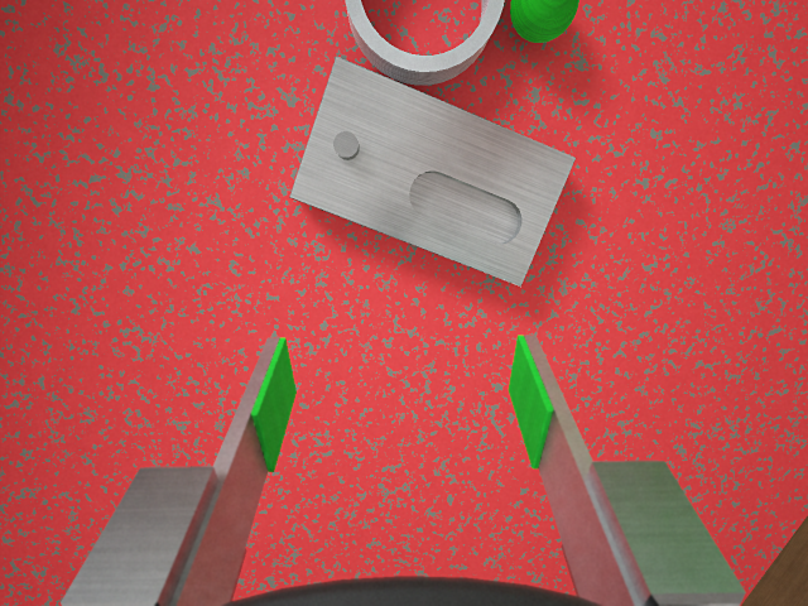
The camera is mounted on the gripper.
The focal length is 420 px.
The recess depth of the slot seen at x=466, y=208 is 0.8 cm.
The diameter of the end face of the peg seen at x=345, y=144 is 1.4 cm.
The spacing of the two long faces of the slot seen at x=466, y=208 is 2.8 cm.
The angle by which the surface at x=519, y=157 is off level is 0 degrees.
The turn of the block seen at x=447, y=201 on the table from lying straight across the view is 21 degrees.
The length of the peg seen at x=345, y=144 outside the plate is 1.0 cm.
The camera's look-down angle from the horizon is 80 degrees.
